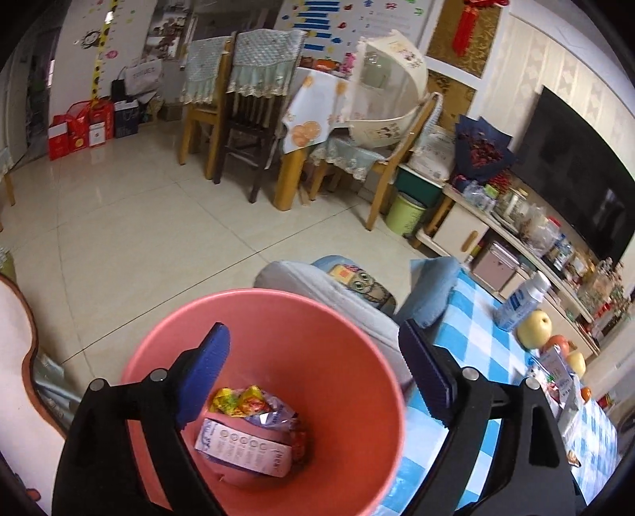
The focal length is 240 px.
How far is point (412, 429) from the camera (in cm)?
19.1
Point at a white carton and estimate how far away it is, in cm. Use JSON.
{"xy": [242, 449], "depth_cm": 24.4}
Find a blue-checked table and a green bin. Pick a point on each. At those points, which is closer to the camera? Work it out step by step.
Blue-checked table: at (472, 349), depth ≈ 30.1 cm
Green bin: at (405, 214), depth ≈ 144.6 cm
Depths: 30.1 < 144.6
Answer: blue-checked table
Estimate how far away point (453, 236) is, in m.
1.259
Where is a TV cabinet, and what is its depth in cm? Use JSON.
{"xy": [514, 242], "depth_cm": 102.6}
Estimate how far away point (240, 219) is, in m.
1.176
